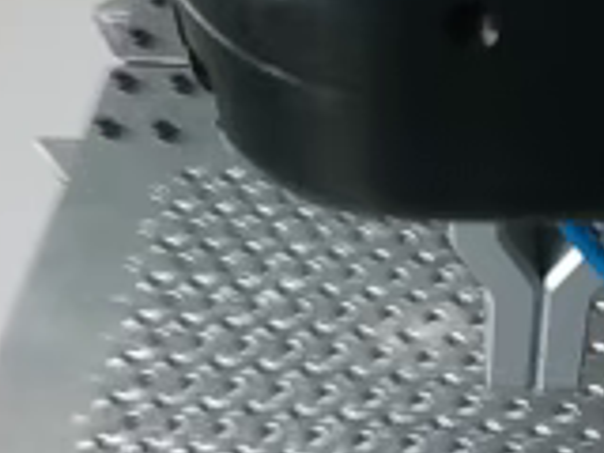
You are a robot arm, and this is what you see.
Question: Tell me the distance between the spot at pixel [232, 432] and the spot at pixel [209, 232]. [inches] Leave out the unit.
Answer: 4.1

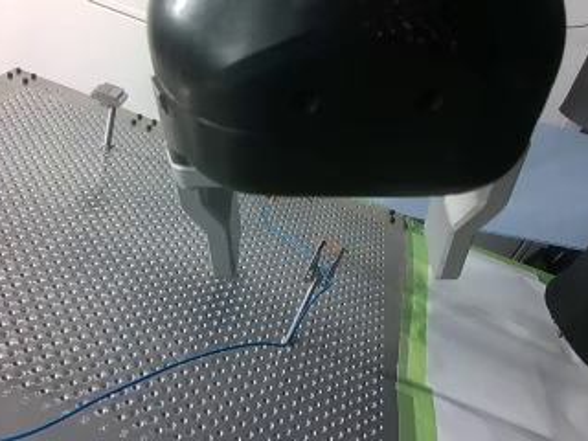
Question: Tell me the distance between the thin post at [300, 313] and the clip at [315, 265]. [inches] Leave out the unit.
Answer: 5.0

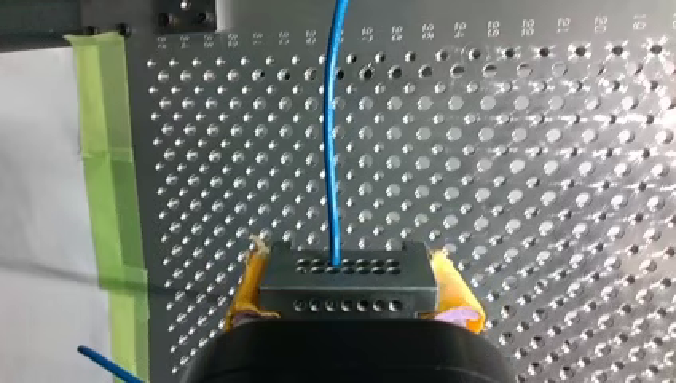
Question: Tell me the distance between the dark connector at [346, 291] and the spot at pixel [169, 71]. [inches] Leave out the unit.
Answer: 12.2

